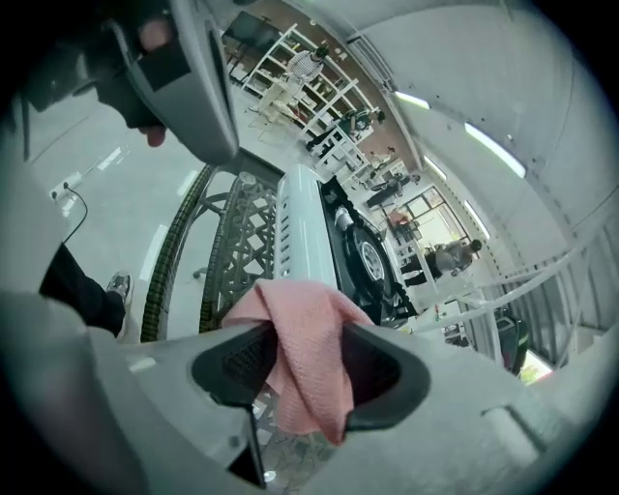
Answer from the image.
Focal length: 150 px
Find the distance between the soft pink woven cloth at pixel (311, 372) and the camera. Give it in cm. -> 7.3 centimeters or so.
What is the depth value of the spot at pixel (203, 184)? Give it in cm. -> The camera is 16.6 centimeters from the spot at pixel (203, 184).
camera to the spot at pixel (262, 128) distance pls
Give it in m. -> I'd estimate 1.877 meters.
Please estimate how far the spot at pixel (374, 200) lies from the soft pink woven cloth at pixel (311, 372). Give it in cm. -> Approximately 430.5 centimeters.
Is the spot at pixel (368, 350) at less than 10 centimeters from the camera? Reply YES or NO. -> YES
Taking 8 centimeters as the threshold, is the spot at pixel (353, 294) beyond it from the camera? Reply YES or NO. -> YES
